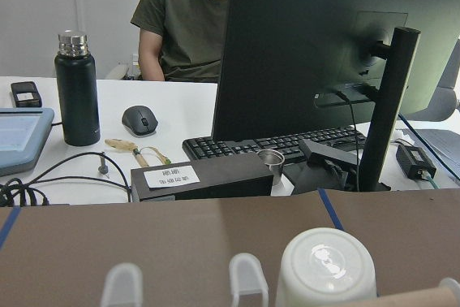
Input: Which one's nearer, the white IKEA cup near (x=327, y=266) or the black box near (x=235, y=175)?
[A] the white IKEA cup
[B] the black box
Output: A
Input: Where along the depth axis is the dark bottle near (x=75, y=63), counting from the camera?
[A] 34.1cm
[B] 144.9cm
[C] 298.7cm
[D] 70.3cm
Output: D
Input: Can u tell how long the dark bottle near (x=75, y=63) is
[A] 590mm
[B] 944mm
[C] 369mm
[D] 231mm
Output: D
